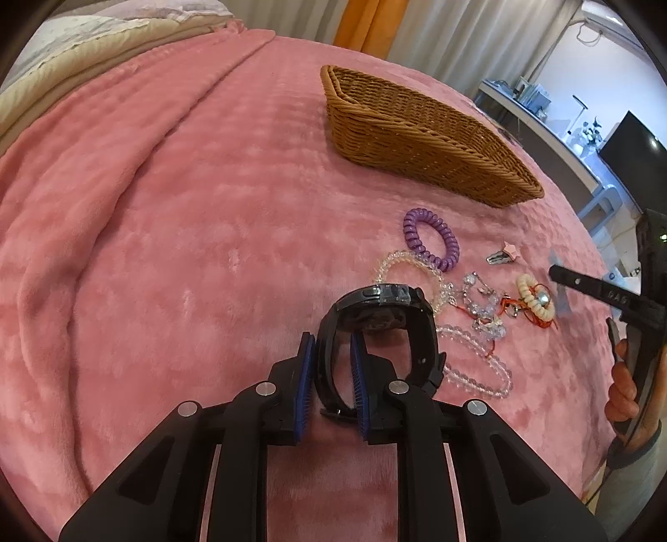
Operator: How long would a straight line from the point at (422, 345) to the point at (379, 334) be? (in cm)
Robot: approx. 2.5 centimetres
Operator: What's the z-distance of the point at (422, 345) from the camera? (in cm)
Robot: approx. 11.9 centimetres
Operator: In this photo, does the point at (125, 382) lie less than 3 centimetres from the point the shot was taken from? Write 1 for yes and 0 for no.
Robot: 0
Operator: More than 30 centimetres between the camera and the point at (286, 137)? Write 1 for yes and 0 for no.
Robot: 0
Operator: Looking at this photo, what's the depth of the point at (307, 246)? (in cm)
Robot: approx. 15.4 centimetres
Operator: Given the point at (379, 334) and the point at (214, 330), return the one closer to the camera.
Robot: the point at (214, 330)
